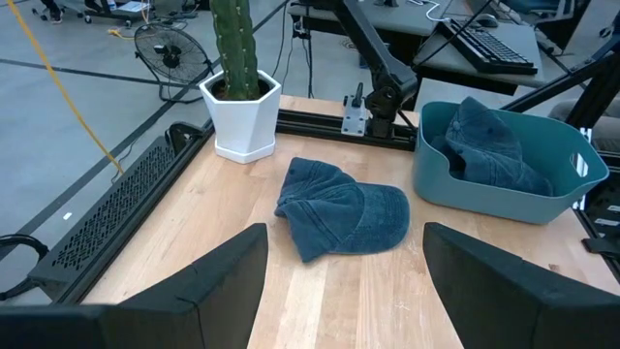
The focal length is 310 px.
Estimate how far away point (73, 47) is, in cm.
337.5
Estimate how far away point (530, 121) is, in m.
0.59
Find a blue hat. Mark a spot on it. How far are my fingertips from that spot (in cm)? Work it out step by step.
Where the fingertips would meet: at (341, 232), depth: about 11.0 cm
Blue hat: at (347, 214), depth: about 47.2 cm
Forward = object depth - fingertip depth = 47.2 - 11.0 = 36.2 cm
Right of the fingertips: about 4.2 cm
Down from the fingertips: about 3.6 cm
Total distance = sqrt(forward^2 + right^2 + down^2) = sqrt(36.2^2 + 4.2^2 + 3.6^2) = 36.6 cm
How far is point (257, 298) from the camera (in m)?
0.09
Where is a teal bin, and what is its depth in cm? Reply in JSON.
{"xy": [554, 142], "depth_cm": 58.3}
